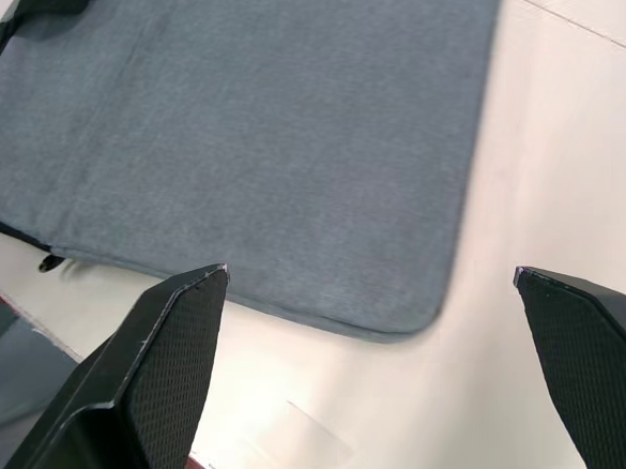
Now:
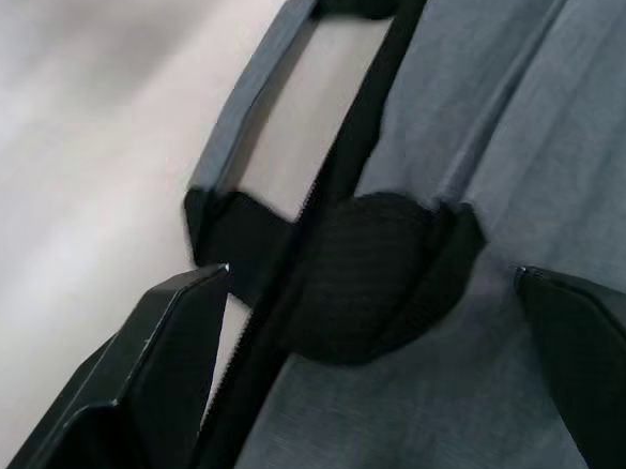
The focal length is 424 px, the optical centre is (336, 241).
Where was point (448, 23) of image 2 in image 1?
out of view
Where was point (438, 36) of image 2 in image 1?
out of view
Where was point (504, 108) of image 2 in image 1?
out of view
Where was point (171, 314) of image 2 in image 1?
on the gripper
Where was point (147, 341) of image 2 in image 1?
on the gripper
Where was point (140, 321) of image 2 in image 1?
on the gripper
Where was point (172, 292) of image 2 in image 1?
on the gripper
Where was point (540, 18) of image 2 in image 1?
out of view
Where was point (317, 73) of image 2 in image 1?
out of view
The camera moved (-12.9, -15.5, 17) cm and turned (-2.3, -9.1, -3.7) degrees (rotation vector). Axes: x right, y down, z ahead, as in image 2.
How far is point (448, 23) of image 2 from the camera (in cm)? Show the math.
In image 1: out of view, so can't triangulate
Depth by eye ≈ 12.4 cm
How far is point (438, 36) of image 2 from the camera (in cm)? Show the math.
In image 1: out of view, so can't triangulate
Depth by eye ≈ 12.4 cm
